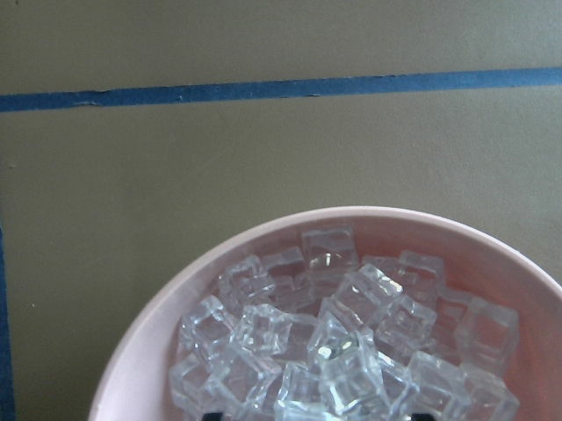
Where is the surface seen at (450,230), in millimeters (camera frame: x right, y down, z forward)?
(59, 7, 142)

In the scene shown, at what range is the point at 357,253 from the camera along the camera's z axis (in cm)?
18.4

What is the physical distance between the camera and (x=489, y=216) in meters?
0.242

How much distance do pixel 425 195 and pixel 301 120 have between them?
0.282 ft

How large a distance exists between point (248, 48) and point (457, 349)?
0.195m

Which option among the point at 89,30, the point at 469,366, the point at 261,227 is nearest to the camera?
the point at 261,227

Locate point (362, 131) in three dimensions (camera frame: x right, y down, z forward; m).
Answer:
(0.047, -0.046, 0.240)

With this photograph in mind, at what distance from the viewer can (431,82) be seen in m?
0.239

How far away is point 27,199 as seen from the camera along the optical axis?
24.2 cm

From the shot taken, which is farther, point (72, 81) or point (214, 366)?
point (72, 81)

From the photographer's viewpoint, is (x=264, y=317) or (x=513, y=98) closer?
(x=264, y=317)

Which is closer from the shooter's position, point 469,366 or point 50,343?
point 469,366

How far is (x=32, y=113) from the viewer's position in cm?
24.0

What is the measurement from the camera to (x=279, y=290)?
0.193m

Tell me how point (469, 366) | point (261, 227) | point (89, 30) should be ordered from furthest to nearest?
point (89, 30) > point (469, 366) > point (261, 227)

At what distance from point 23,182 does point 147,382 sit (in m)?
0.147

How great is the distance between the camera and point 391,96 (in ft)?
0.785

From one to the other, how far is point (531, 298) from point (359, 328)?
0.071m

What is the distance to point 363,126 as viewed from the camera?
240 mm

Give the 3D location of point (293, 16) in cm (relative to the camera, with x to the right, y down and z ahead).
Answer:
(0.7, -11.3, 23.8)

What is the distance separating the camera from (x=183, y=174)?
241 millimetres

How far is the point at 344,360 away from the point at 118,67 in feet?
0.670

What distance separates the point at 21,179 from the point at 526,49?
12.17 inches
